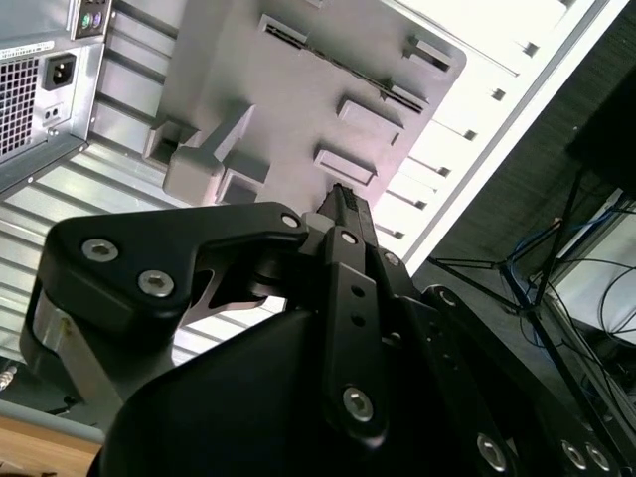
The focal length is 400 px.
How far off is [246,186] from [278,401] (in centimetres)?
32.3

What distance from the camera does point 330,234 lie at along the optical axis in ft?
0.409

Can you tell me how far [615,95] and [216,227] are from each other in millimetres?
1332

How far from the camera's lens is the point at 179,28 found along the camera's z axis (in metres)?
0.316

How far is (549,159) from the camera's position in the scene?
46.70 inches

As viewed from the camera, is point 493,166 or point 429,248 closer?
point 493,166

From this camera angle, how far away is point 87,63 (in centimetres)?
32.0

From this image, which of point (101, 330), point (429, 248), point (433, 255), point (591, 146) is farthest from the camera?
point (433, 255)

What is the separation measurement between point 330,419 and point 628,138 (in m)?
1.263

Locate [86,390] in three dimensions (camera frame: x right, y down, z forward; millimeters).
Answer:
(-44, 29, 74)

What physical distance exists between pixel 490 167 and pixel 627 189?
85.7 cm

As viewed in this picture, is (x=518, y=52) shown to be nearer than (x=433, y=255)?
Yes

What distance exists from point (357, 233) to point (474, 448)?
0.265 feet

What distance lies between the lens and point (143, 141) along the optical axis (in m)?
0.368

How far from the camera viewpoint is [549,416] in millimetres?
88

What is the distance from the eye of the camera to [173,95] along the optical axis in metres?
0.339

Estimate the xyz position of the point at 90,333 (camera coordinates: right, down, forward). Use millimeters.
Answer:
(-43, 19, 74)

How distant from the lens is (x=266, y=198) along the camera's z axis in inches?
15.17

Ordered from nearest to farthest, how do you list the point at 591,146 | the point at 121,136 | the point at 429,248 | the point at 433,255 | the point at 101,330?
the point at 101,330
the point at 121,136
the point at 429,248
the point at 591,146
the point at 433,255

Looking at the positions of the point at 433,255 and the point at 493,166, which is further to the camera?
the point at 433,255

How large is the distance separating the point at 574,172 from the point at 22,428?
1.566 m

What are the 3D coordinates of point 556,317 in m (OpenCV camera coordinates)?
(0.697, 0.240, 1.137)

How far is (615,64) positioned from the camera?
103.9 centimetres
